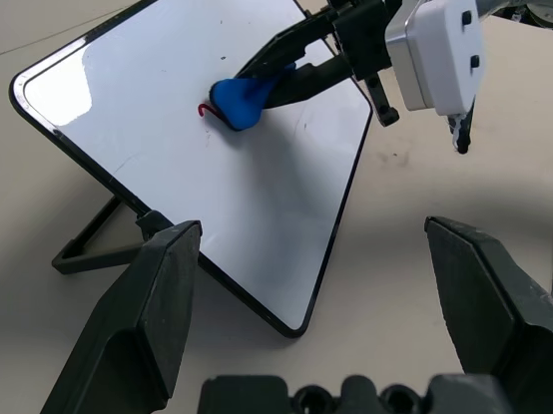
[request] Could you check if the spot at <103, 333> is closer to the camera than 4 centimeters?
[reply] no
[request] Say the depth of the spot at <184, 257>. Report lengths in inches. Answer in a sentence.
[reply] Along the camera's viewing axis, the spot at <184, 257> is 4.2 inches out.
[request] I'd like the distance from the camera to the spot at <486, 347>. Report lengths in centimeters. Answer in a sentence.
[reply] The spot at <486, 347> appears at a camera distance of 8.5 centimeters.
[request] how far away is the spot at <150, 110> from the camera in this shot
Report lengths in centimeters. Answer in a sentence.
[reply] The camera is separated from the spot at <150, 110> by 22.9 centimeters.
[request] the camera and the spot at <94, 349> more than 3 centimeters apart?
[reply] yes
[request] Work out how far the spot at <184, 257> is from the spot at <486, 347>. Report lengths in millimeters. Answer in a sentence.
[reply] Going straight from the spot at <184, 257> to the spot at <486, 347> covers 77 millimeters.
